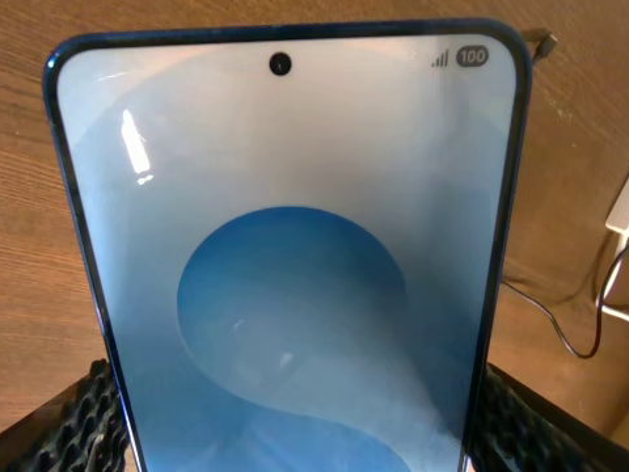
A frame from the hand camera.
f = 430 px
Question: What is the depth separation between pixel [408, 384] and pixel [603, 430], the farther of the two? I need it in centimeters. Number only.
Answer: 72.0

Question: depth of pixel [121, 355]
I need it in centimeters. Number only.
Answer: 8.2

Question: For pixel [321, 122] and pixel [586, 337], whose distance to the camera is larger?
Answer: pixel [586, 337]

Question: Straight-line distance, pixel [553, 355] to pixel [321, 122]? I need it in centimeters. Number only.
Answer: 62.4

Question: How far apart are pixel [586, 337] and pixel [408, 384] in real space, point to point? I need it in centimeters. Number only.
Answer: 63.6

